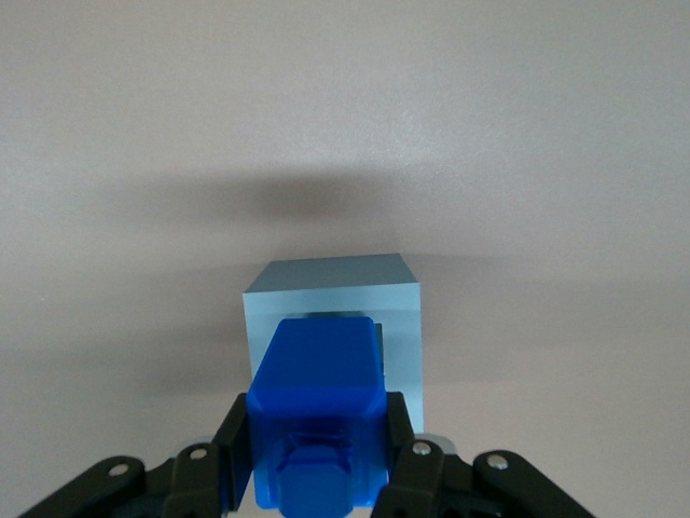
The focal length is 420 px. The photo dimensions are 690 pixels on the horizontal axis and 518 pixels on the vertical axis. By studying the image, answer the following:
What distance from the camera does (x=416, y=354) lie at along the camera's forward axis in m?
0.221

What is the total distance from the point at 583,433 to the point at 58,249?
41.2 cm

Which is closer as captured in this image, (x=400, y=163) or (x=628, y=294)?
(x=400, y=163)

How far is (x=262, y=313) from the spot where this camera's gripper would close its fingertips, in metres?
0.075

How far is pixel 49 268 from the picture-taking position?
28.8cm

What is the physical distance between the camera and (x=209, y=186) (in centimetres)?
28.0

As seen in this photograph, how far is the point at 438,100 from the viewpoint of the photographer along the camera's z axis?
0.892ft

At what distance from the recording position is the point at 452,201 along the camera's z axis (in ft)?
0.934

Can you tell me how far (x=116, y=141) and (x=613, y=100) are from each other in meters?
0.331

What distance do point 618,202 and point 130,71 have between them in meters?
0.338

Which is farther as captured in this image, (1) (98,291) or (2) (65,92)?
(1) (98,291)

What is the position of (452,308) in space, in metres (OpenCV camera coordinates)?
(0.074, 0.035, 0.299)

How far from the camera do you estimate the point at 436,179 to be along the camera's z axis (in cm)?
28.2

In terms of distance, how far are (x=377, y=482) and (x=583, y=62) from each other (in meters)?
0.282

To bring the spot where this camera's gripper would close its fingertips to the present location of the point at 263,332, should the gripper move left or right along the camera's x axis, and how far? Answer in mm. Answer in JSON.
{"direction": "left", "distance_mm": 35}

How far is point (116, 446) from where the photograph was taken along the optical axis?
316mm

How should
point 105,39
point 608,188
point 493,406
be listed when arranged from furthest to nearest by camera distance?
point 493,406 > point 608,188 > point 105,39

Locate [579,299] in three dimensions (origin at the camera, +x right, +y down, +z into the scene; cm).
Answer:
(16.7, 2.9, 30.0)

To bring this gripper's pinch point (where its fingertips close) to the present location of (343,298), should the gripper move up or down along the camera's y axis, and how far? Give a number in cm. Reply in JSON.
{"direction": "up", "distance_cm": 3.3}

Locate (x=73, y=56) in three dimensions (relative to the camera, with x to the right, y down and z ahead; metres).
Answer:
(-0.176, -0.130, 0.262)

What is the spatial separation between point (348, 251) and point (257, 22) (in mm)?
159

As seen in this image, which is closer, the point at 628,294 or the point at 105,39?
the point at 105,39

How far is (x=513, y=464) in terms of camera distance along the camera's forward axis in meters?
0.097

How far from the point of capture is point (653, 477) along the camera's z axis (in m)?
0.330

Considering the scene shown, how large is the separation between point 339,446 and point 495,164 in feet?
0.721

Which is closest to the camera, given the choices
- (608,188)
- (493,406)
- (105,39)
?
(105,39)

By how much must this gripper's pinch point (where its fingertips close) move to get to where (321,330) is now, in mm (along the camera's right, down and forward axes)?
(-3, -22, 31)
